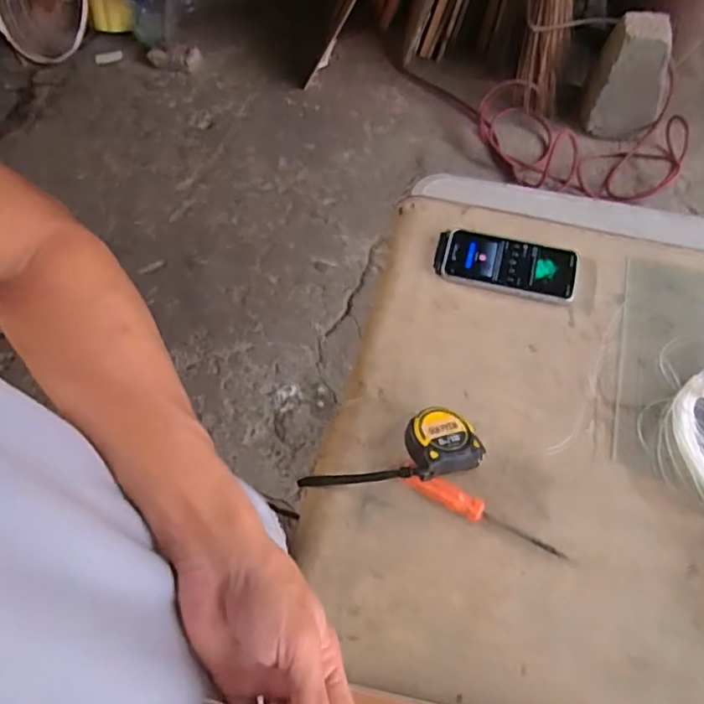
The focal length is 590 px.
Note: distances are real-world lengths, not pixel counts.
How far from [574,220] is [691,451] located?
315 millimetres

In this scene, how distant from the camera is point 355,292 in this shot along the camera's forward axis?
5.407 feet

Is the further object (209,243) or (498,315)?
(209,243)

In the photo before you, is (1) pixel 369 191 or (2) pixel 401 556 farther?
(1) pixel 369 191

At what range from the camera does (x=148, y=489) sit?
324 mm

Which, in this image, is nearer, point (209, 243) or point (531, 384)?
point (531, 384)

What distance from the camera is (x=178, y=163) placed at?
2.032 metres

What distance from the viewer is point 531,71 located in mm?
1816

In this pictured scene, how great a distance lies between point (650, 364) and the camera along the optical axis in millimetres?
662

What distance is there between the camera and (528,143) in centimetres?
190.7

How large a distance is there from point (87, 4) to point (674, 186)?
2184 mm

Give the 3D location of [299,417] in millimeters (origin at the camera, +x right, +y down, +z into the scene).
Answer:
(-131, 165, 1467)

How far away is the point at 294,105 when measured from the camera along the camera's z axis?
2.016 meters

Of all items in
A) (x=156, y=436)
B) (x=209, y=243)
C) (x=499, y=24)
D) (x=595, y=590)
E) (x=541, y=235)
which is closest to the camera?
(x=156, y=436)

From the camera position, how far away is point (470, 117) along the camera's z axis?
2.048m

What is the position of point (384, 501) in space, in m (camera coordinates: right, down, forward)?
(0.033, 0.152, 0.593)

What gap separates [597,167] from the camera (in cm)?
179.9

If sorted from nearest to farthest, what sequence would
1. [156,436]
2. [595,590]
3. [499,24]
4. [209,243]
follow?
[156,436] → [595,590] → [209,243] → [499,24]

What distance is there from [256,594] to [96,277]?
0.633ft

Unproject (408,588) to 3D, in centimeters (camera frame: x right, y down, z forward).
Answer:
(5.4, 22.7, 56.0)

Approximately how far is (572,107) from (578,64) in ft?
0.520

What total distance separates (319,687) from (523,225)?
0.613m

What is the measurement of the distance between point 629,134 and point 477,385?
60.32 inches
